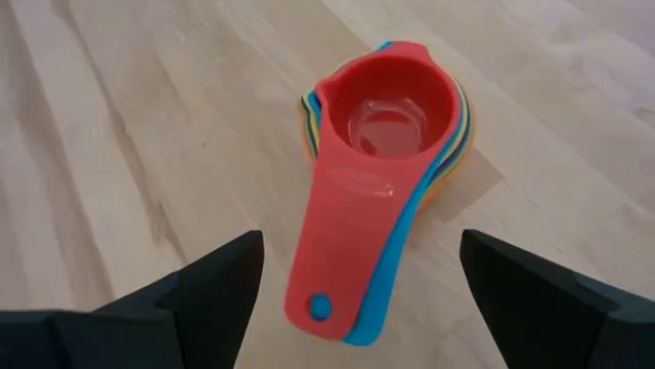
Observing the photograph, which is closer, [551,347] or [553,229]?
[551,347]

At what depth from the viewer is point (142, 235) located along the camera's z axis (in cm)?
21.2

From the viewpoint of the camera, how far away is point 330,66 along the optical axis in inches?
9.75

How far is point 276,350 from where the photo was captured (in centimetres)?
17.7

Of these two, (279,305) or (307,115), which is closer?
(307,115)

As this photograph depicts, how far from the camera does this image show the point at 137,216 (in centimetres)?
21.7

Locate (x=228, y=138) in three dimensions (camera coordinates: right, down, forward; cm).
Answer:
(-7.1, -3.3, 23.3)

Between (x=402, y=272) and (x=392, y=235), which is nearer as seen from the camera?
(x=392, y=235)

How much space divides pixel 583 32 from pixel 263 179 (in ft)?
0.815

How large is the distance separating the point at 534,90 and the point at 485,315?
0.613 feet

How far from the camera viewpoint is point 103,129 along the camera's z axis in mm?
249

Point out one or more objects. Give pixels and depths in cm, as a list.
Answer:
- red cup (394, 107): 17.1 cm

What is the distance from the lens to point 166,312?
57 mm

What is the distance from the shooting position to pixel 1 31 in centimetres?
30.8

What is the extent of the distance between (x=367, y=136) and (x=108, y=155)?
0.194 m

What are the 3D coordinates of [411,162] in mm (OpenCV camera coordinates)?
(34, -10, 135)

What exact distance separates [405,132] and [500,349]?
0.349 feet

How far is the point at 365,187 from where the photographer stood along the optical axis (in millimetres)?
135
